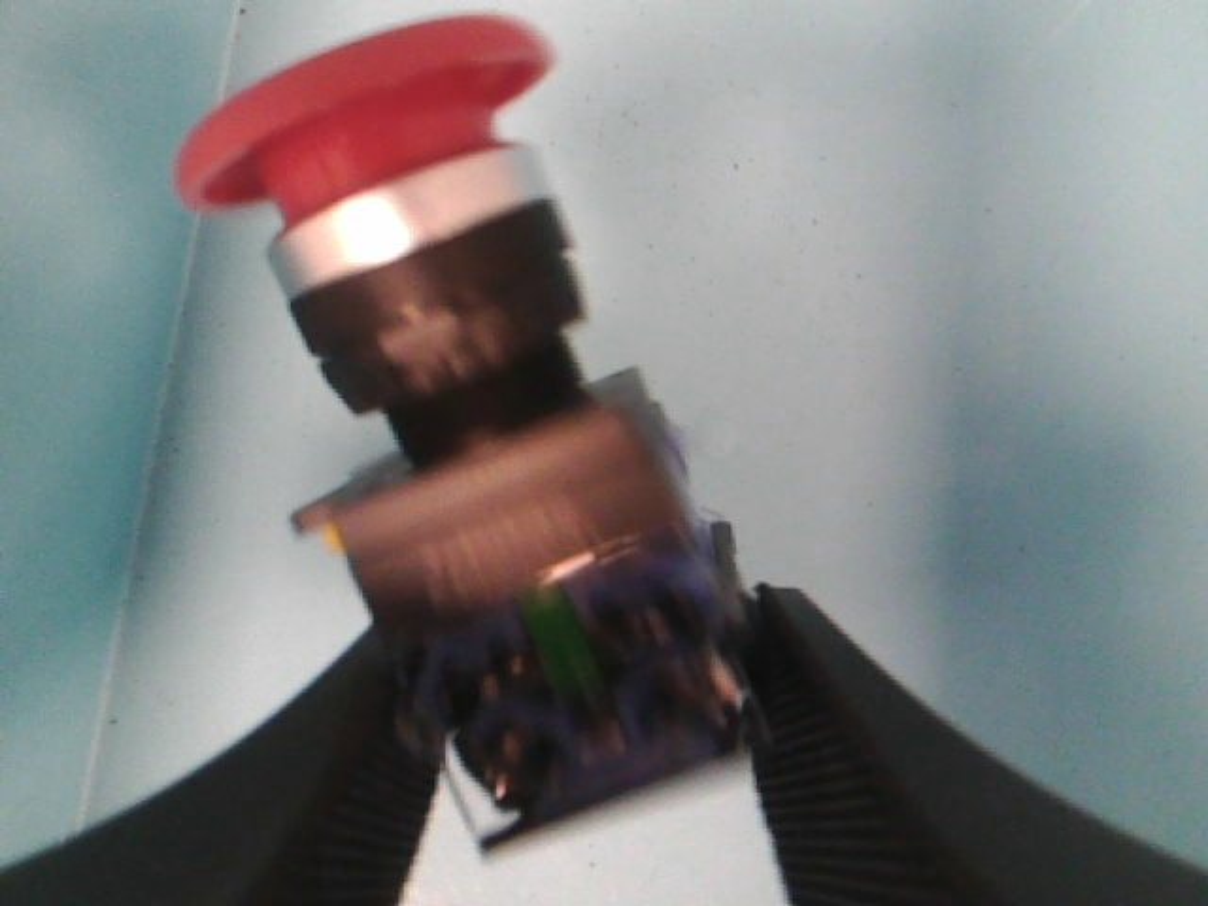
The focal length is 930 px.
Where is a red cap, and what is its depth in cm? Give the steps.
Position in the image: (404, 99)
Edge pixels: (178, 187), (545, 47)
Size in pixels = √((545 − 178)² + (187 − 47)²) = 393 px
True size ≈ 4.1 cm
Depth = focal length × true size / size in pixels = 930 × 4.1 / 393 = 9.7 cm
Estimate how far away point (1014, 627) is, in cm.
20.3
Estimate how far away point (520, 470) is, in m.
0.091
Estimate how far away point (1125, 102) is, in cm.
22.0
